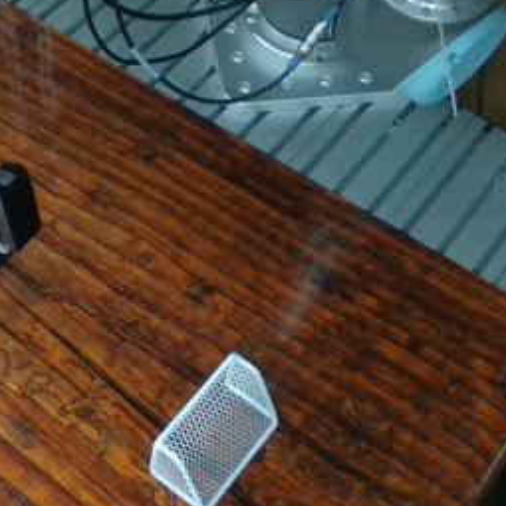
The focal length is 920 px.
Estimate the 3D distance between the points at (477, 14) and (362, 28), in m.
0.11
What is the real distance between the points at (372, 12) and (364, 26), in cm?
1.8
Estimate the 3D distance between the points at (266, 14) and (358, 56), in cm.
12.7
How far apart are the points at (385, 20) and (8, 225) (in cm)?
48.9
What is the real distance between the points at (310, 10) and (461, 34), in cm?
16.4
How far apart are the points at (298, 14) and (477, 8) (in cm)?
19.7
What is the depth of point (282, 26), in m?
0.99
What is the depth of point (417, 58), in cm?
86.8
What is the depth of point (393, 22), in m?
0.85
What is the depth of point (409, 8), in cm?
83.1
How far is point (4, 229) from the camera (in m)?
0.56
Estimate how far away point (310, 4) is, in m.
0.94
